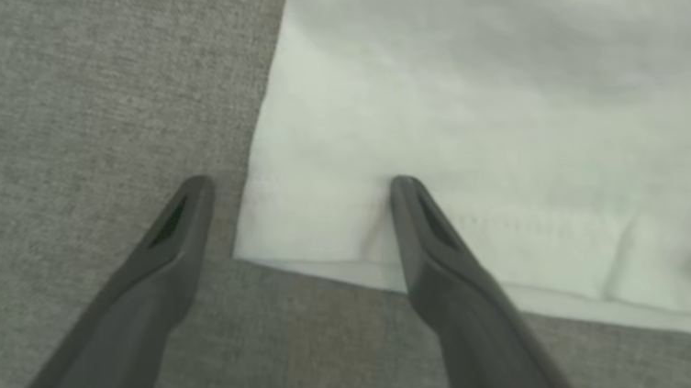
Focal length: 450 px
<question>distance from camera to the point at (x=433, y=34), in millimetres?</question>
<answer>99 mm</answer>
<question>Where along the depth axis is the point at (x=381, y=351), counting from the camera, in millimetres?</question>
<answer>100 mm</answer>
<question>Is the point at (x=170, y=272) farther from the camera than the point at (x=528, y=284)?</question>
<answer>no</answer>
<question>Has the point at (x=500, y=16) got more than 150 mm of space between it and the camera?</question>
<answer>no</answer>
<question>Quick one: depth of the point at (x=415, y=380), in millimetres?</question>
<answer>101 mm</answer>
<question>Looking at this photo, what's the depth of the point at (x=377, y=209), in millimetres?</question>
<answer>99 mm</answer>
